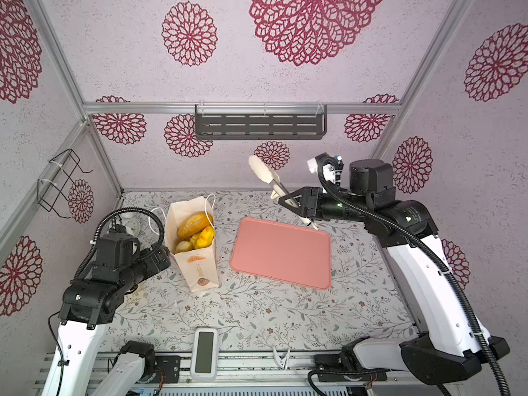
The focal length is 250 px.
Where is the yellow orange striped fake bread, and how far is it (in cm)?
(207, 235), 79.5 cm
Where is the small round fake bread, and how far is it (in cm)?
(183, 246), 80.7 cm
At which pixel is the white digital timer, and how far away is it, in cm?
(204, 349), 75.6 cm
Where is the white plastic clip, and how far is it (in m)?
(282, 363), 0.753 m
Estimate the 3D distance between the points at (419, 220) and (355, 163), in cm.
14.0
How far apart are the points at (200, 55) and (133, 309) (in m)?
0.879
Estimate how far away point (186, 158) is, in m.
1.142
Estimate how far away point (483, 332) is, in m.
0.384
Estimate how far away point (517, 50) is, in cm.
59.1
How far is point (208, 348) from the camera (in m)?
0.757
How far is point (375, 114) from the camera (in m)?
0.995
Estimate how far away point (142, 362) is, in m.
0.643
